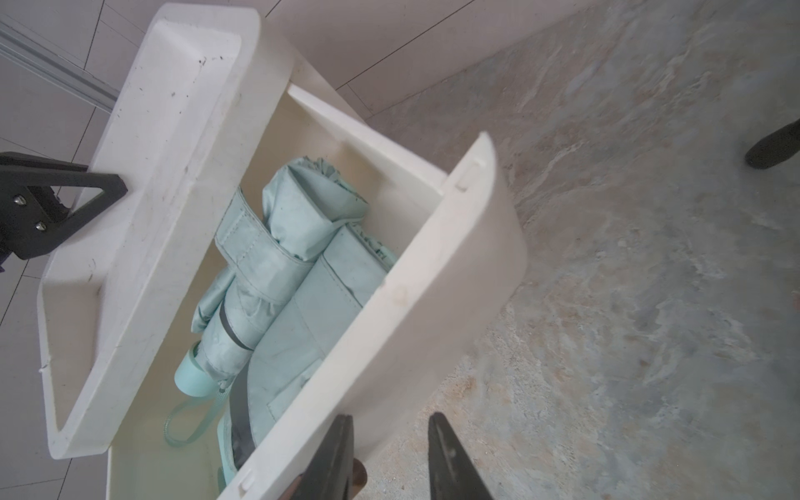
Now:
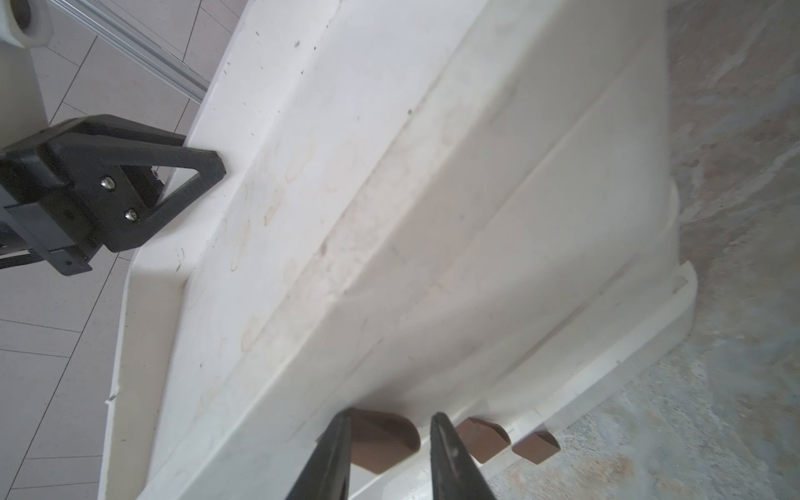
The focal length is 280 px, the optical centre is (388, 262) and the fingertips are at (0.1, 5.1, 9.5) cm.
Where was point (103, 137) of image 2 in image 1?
[15, 166]
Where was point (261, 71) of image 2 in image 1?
[148, 113]
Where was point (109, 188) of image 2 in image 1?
[21, 204]
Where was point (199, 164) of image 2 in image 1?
[104, 184]
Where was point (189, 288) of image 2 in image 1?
[104, 291]
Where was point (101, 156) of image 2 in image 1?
[16, 179]
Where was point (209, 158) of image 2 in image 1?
[112, 179]
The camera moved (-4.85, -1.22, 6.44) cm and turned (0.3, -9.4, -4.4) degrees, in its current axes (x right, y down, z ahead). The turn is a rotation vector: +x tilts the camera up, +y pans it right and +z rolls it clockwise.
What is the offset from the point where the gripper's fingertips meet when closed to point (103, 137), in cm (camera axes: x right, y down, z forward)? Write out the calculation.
Match in image 1: (15, 166)
Lens distortion: small, but non-square pixels can throw off triangulation
Depth by eye ≈ 17.3 cm
Right of the camera ≈ -17.6 cm
Down from the camera ≈ -7.3 cm
From the fingertips = (right, down, depth) - fingertips = (-17.6, -7.3, 17.3) - (0.1, 5.1, 9.5) = (-17.7, -12.4, 7.8) cm
Between the fingers? no
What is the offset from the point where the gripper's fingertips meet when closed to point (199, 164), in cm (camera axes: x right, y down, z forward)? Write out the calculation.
Match in image 1: (104, 184)
Lens distortion: small, but non-square pixels can throw off triangulation
Depth by eye ≈ 19.4 cm
Right of the camera ≈ -13.1 cm
Down from the camera ≈ -6.4 cm
From the fingertips = (right, down, depth) - fingertips = (-13.1, -6.4, 19.4) - (0.1, 5.1, 9.5) = (-13.2, -11.5, 9.9) cm
Between the fingers? no
